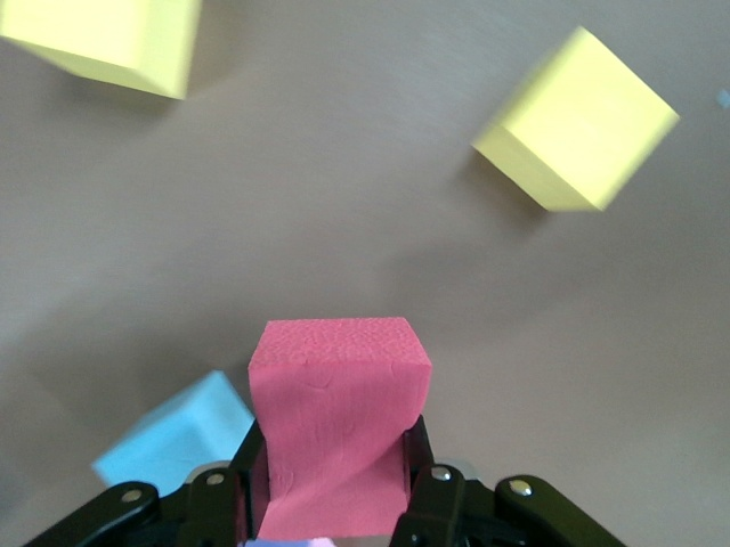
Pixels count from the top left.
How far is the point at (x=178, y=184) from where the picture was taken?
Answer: roughly 26.9 centimetres
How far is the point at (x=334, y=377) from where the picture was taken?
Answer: roughly 13.6 centimetres
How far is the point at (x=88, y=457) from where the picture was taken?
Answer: roughly 29.1 centimetres
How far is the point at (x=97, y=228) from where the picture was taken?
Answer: roughly 27.1 centimetres
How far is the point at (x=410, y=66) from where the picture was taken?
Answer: roughly 26.4 centimetres
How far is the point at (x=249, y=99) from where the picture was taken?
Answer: roughly 26.3 centimetres
